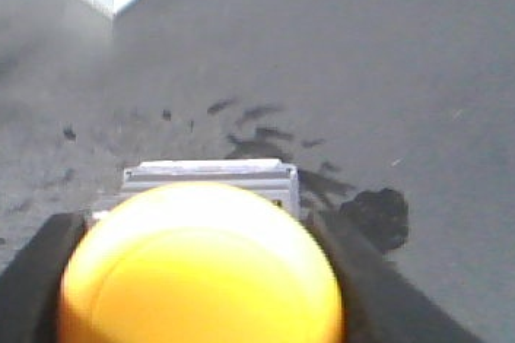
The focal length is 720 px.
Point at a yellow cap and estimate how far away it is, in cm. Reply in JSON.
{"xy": [203, 321], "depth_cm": 8.9}
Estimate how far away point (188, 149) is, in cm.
43.2
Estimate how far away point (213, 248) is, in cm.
9.2
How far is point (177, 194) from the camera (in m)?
0.098
